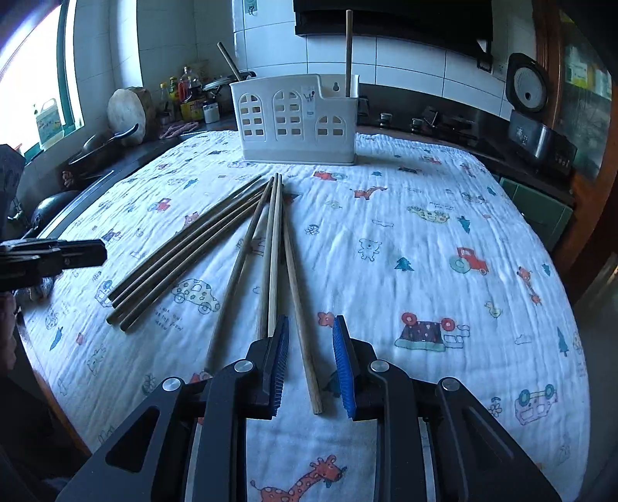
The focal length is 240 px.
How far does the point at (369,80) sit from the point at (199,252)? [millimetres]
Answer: 1129
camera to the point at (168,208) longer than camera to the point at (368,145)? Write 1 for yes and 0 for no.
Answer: 0
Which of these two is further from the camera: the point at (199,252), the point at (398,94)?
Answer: point at (398,94)
